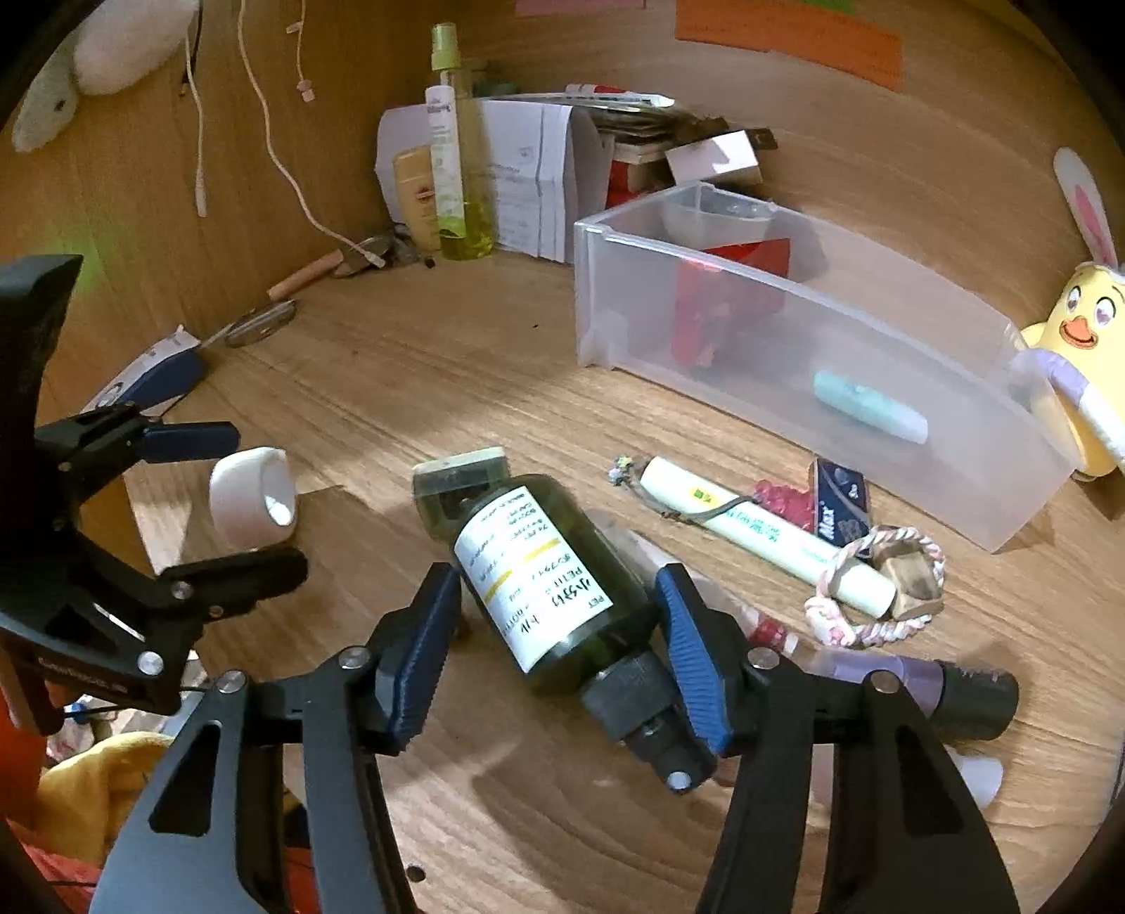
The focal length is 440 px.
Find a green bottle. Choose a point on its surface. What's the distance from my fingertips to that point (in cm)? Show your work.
Where the fingertips would meet: pixel (556, 586), depth ≈ 12.9 cm
Green bottle: pixel (571, 614), depth ≈ 9.4 cm
Ahead = object depth - fingertip depth = 9.4 - 12.9 = -3.5 cm
Right of the fingertips ≈ 0.3 cm
Down from the fingertips ≈ -0.3 cm
Total distance = √(ahead² + right² + down²) = √((-3.5)² + 0.3² + (-0.3)²) = 3.5 cm
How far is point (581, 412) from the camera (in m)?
0.200
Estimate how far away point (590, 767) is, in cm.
10.0
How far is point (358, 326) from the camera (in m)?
0.272
